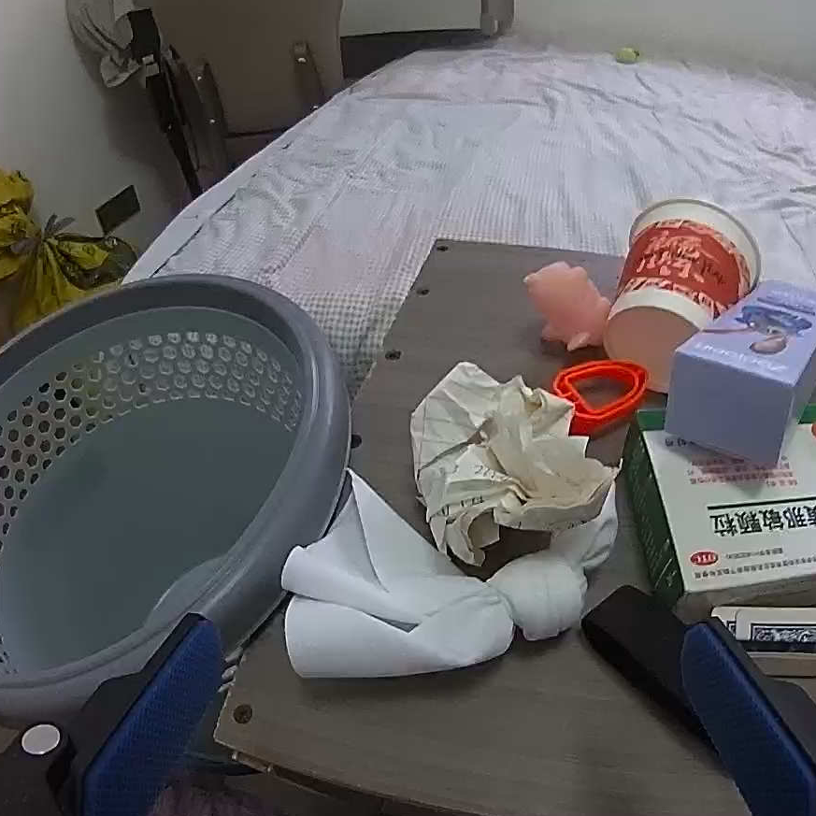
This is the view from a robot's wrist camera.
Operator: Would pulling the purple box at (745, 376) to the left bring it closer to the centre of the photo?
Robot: Yes
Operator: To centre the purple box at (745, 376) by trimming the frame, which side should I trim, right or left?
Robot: Left
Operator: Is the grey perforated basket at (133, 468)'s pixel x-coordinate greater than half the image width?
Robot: No
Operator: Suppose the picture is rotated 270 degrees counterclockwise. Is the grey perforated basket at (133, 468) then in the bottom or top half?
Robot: Top
